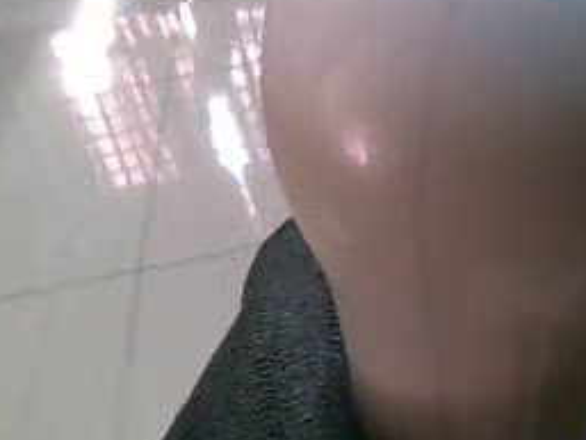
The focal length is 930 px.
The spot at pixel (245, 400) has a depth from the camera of 0.07 metres.
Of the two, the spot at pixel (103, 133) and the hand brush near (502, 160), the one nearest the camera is the hand brush near (502, 160).
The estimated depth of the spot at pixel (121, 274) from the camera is 1.16 metres.
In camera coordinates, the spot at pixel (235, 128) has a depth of 1.36 metres.
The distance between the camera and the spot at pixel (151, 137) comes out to 1.40 metres.
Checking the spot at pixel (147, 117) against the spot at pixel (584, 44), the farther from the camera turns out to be the spot at pixel (147, 117).
